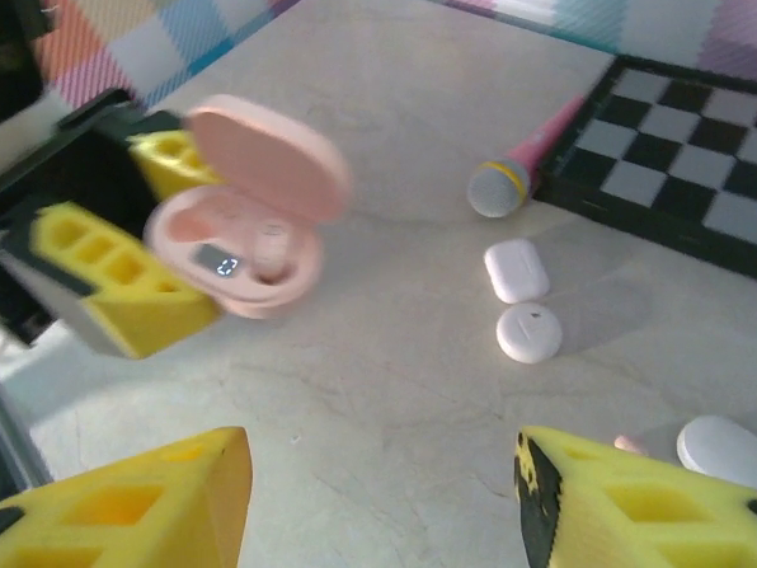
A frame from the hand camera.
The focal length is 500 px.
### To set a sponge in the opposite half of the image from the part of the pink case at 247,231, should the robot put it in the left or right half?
right

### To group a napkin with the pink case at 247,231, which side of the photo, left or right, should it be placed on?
left

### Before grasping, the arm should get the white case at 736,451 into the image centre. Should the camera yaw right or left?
right

